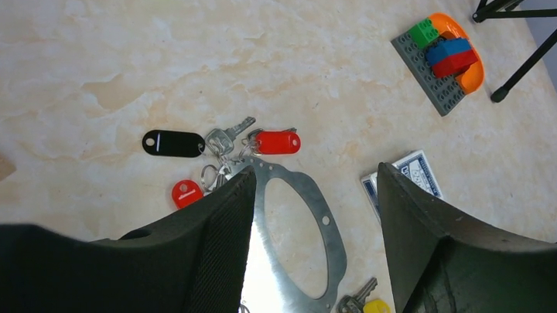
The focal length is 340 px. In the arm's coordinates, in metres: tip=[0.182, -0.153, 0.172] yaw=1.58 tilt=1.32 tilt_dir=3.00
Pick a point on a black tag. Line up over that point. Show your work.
Black tag: at (170, 143)
Going straight down, the gripper lands at: (224, 217)
Error right in the picture ~ -0.051 m
Error up in the picture ~ 0.055 m
Picture right, in the arm's axes = (cos(yaw), sin(yaw)) = (cos(1.58), sin(1.58)) = (-0.009, 1.000)
Picture up, in the arm's axes = (-sin(yaw), cos(yaw)) = (-1.000, -0.009)
Move = error right * picture right + error up * picture up = -0.051 * (-0.009, 1.000) + 0.055 * (-1.000, -0.009) = (-0.055, -0.051) m
Target = tip + move = (0.182, -0.153) + (-0.055, -0.051) = (0.127, -0.204) m
Distance to move = sqrt((-0.055)**2 + (-0.051)**2) = 0.075 m
Lined up before the move (within 0.02 m)? 0.075 >= 0.02, so no
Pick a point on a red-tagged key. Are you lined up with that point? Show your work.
Red-tagged key: at (186, 192)
Going straight down, the gripper lands at: (224, 217)
Error right in the picture ~ -0.034 m
Error up in the picture ~ 0.016 m
Picture right, in the arm's axes = (cos(yaw), sin(yaw)) = (cos(1.58), sin(1.58)) = (-0.009, 1.000)
Picture up, in the arm's axes = (-sin(yaw), cos(yaw)) = (-1.000, -0.009)
Move = error right * picture right + error up * picture up = -0.034 * (-0.009, 1.000) + 0.016 * (-1.000, -0.009) = (-0.016, -0.034) m
Target = tip + move = (0.182, -0.153) + (-0.016, -0.034) = (0.166, -0.187) m
Distance to move = sqrt((-0.016)**2 + (-0.034)**2) = 0.038 m
Lined up (within 0.02 m)? 0.038 >= 0.02, so no
